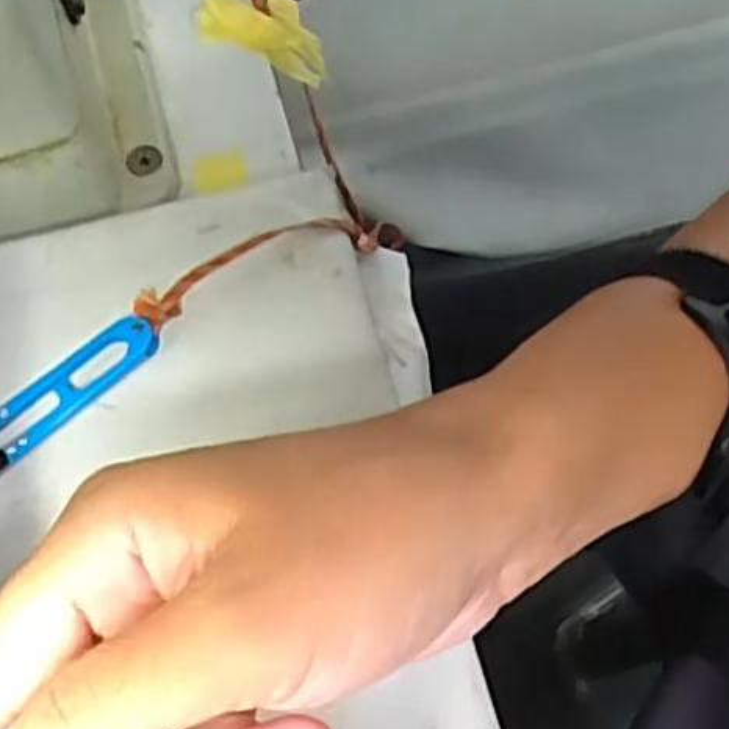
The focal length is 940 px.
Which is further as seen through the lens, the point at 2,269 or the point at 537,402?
the point at 2,269

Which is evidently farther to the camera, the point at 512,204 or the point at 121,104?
the point at 512,204

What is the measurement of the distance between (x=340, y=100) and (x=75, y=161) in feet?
1.079

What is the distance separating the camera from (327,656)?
0.564 ft

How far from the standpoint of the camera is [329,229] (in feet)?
1.258

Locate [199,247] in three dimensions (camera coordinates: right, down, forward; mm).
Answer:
(-65, -46, 382)

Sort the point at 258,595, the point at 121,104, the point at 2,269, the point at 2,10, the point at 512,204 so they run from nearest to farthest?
1. the point at 258,595
2. the point at 2,10
3. the point at 2,269
4. the point at 121,104
5. the point at 512,204

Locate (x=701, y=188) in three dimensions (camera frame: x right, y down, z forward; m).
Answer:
(0.319, -0.166, 0.884)

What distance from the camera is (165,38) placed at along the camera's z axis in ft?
1.481

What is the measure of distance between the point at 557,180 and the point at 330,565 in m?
0.693

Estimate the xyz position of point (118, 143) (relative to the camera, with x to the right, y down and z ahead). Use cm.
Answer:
(-10.4, -9.4, 41.9)

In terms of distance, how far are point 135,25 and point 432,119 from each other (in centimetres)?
29.3

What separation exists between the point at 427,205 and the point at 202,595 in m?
0.640

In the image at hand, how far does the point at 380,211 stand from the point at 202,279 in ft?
1.414

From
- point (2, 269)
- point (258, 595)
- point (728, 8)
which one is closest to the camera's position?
point (258, 595)

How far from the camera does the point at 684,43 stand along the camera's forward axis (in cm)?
69.2

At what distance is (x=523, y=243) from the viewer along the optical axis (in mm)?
880

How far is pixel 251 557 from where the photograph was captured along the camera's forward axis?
0.580 feet

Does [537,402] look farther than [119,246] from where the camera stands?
No

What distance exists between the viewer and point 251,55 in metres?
0.444

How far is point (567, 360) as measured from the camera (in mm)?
226

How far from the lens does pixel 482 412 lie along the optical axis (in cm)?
21.3

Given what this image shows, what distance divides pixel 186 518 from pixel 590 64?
591 millimetres
